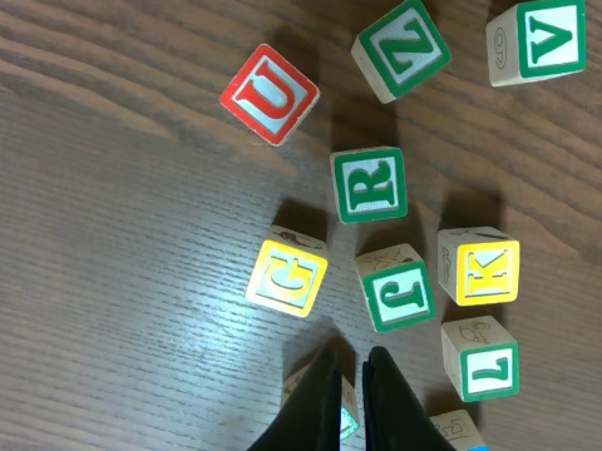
Query: Does dragging the yellow block at pixel x=487, y=258 leftward take it away from the middle of the image?
Result: no
Query: Would cropping away the left half of this picture keep the cube at pixel x=537, y=33 in view?
Result: yes
Query: With pixel rows counted downward from the top edge, which has the larger row number, the cube at pixel x=537, y=33 or the yellow block at pixel x=487, y=258?
Result: the yellow block
